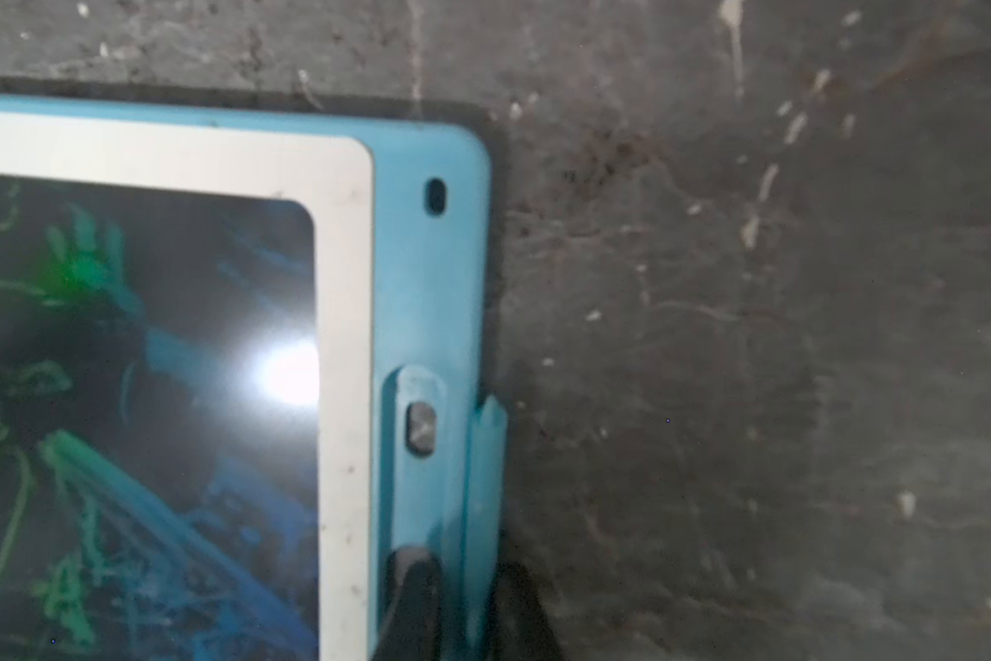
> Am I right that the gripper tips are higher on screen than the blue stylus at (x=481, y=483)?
no
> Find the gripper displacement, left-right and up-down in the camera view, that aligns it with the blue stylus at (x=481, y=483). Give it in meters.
left by 0.001, then up by 0.020
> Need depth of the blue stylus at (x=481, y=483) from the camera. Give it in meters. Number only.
0.088
